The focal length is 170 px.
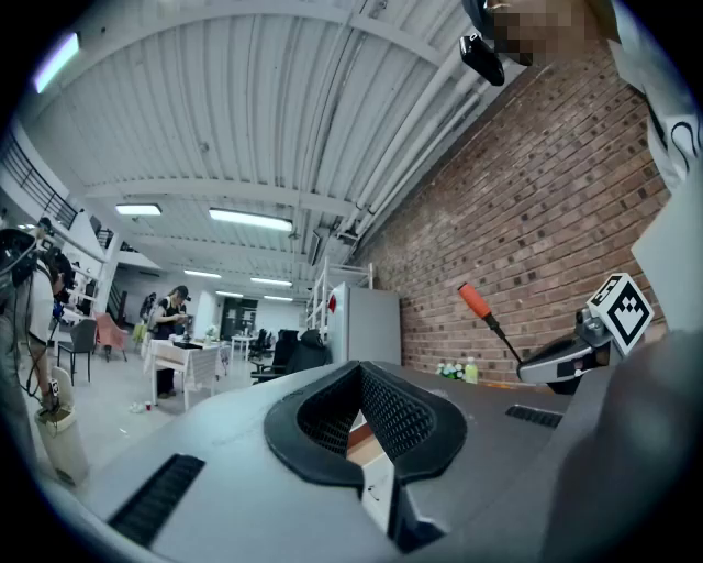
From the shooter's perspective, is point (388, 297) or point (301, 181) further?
point (301, 181)

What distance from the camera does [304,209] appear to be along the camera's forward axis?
2348 mm

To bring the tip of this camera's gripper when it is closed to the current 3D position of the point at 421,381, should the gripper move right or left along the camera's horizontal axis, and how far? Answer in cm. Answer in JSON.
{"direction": "right", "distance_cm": 2.6}

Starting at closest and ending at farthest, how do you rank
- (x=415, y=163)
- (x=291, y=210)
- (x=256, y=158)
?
1. (x=415, y=163)
2. (x=256, y=158)
3. (x=291, y=210)

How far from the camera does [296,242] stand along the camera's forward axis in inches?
126.35

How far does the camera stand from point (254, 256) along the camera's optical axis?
11.071ft

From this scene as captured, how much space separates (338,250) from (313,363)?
1954mm

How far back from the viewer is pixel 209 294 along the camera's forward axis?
3847 mm

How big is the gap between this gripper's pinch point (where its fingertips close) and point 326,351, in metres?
1.36

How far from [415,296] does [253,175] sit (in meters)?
2.34

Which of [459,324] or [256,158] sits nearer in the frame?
[459,324]

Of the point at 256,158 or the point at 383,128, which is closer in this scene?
the point at 383,128

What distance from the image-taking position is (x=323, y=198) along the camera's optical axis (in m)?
2.10

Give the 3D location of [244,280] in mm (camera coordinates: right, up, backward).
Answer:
(-3108, -13, -4107)

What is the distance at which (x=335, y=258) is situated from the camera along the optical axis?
10.350 feet

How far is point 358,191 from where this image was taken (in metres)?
2.07

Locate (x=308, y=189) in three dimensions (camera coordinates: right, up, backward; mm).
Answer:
(-636, 1200, -1988)

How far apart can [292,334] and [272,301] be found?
2844 millimetres

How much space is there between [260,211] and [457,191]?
103.77 inches

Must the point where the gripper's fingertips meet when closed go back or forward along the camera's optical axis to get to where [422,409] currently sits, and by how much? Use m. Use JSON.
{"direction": "back", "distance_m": 0.057}

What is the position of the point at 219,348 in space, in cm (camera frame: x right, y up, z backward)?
(-200.9, -99.1, -192.7)

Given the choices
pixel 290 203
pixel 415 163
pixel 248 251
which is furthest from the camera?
pixel 248 251

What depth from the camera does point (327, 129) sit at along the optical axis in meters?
1.29

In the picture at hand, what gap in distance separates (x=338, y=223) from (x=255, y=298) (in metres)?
3.45

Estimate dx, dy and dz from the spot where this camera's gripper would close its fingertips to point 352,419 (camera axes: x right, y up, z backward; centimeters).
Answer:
(-1.1, -3.3, 2.5)

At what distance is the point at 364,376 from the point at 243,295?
17.017 feet

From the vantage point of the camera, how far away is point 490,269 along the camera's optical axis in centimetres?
77.7
